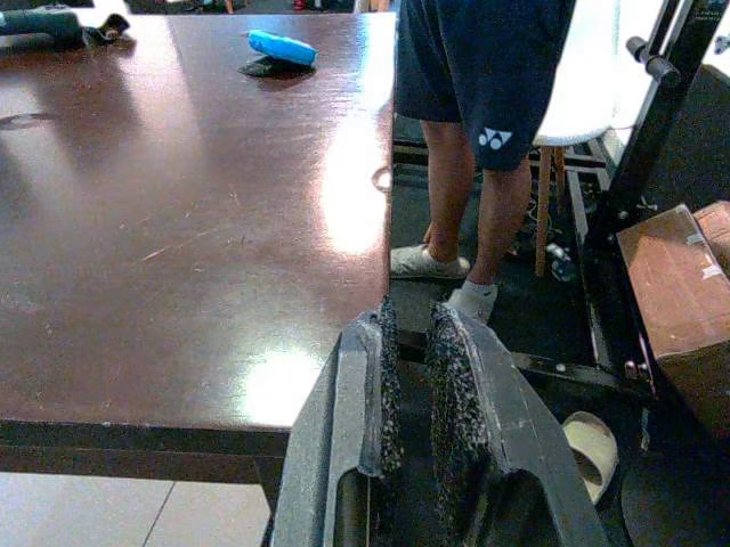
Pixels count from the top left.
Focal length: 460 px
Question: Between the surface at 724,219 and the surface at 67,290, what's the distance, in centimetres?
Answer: 109.9 cm.

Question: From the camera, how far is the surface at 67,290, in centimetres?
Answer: 24.2 cm.

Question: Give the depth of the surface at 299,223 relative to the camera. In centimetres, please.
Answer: 28.6 cm.

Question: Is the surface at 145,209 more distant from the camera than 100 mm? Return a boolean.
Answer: True

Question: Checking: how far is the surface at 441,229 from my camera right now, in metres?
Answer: 1.375 m.

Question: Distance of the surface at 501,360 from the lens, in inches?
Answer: 3.3 in.

